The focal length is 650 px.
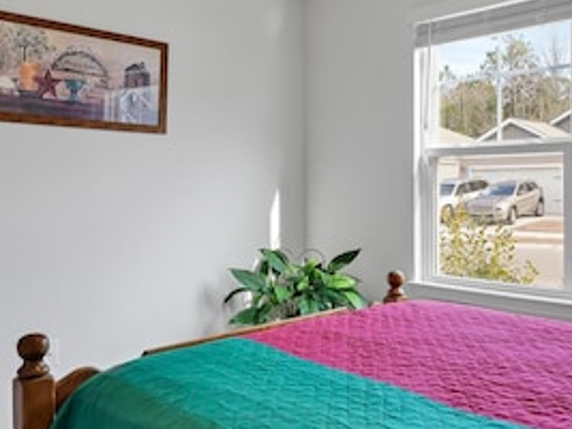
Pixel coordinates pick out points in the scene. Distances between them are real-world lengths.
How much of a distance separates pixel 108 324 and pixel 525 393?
242 centimetres

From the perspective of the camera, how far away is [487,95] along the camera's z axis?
3.17 metres

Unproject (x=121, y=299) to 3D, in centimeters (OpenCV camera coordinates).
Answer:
(-79, 41, 336)

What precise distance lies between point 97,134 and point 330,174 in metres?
1.36

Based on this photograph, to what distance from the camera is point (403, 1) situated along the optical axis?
3397mm

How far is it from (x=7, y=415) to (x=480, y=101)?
263 centimetres

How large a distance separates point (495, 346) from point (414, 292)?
1.74 meters

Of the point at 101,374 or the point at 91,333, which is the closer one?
the point at 101,374

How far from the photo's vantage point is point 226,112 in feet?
12.1

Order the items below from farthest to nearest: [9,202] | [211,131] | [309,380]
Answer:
[211,131] > [9,202] > [309,380]

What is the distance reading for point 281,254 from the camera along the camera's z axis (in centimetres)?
376

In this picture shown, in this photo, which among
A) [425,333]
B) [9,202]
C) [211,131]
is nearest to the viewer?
[425,333]

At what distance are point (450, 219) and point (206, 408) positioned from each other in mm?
2351

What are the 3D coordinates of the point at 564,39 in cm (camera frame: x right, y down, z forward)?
(128, -80, 279)

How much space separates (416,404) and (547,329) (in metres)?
0.77

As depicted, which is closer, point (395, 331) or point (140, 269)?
point (395, 331)

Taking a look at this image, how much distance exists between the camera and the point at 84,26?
3.17 meters

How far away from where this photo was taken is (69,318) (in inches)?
126

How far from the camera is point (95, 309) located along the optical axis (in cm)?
328

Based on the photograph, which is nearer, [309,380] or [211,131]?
[309,380]

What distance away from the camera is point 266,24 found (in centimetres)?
386

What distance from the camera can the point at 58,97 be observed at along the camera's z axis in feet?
10.3

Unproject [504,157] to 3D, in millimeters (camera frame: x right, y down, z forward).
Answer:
(1079, -279, 3065)
